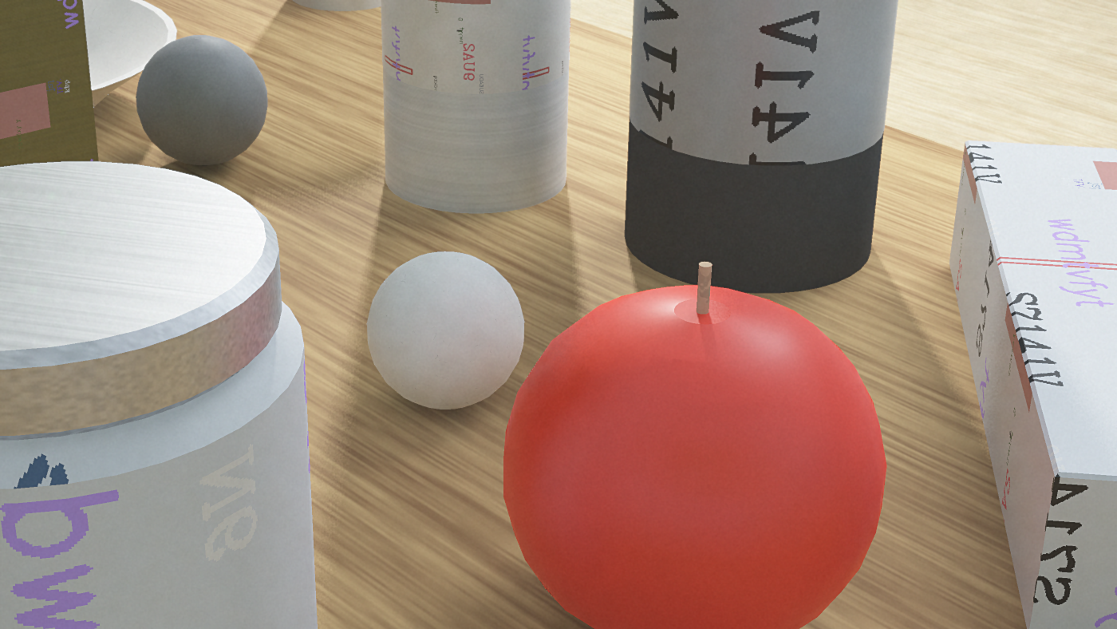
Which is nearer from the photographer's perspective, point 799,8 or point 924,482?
point 924,482

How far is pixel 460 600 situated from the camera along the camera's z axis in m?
0.390

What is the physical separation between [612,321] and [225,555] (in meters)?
0.101

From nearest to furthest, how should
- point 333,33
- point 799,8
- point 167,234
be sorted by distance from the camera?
point 167,234, point 799,8, point 333,33

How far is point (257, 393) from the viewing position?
28.8cm

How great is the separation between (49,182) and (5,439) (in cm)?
6.5

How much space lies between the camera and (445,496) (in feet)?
1.400

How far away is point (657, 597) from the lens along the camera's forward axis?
0.341 metres

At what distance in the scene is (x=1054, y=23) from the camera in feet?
9.915

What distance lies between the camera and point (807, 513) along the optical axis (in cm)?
33.8

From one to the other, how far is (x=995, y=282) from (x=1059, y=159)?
78mm

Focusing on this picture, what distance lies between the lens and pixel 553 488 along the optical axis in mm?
345

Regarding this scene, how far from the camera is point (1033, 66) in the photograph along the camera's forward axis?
2.820 metres

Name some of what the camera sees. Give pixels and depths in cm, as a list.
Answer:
- ball (445, 330): 43.9 cm

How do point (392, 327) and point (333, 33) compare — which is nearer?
point (392, 327)

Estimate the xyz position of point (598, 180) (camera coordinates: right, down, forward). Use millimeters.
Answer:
(13, -44, 602)

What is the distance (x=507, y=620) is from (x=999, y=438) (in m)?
0.132

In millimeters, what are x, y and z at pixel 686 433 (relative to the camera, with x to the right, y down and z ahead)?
(24, 22, 335)
